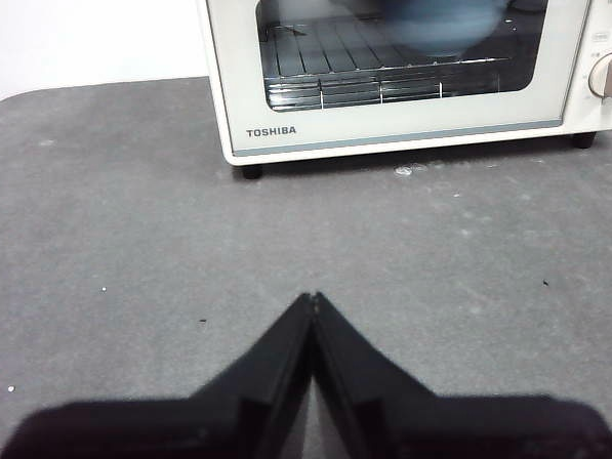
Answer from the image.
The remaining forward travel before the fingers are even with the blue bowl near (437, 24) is 11.1 in.
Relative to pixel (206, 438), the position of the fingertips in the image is higher.
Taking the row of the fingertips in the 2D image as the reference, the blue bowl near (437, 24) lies above it.
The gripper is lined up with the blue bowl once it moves 3.8 in to the right and 3.2 in up.
